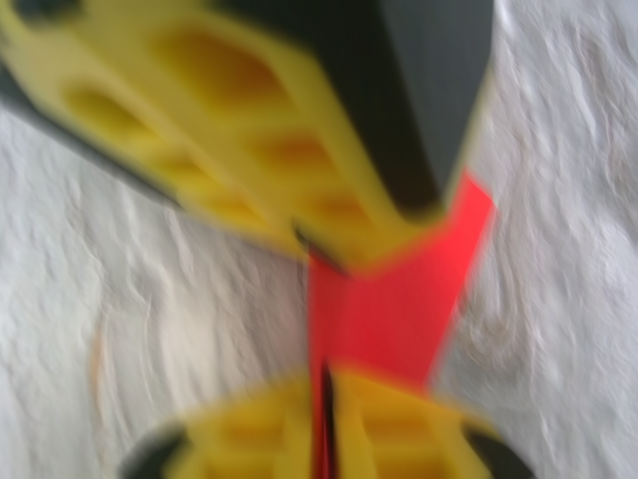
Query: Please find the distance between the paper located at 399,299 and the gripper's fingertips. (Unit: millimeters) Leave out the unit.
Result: 41
